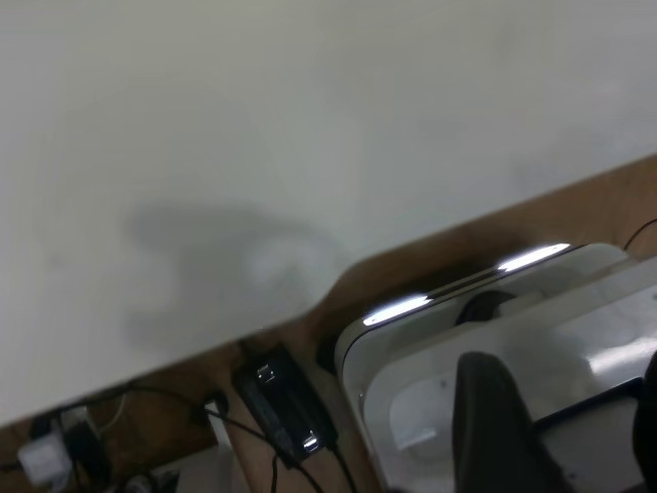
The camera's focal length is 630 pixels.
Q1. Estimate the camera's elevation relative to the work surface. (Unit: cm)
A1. About 47.2 cm.

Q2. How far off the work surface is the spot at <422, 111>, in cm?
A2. About 0.0 cm.

